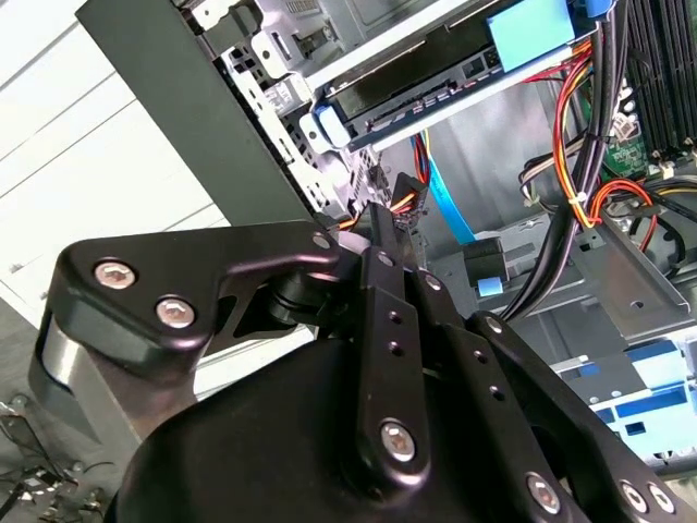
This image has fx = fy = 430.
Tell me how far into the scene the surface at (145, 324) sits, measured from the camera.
68 mm
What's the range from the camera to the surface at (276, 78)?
174 mm
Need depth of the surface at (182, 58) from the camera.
158 mm
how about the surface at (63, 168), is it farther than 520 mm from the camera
no
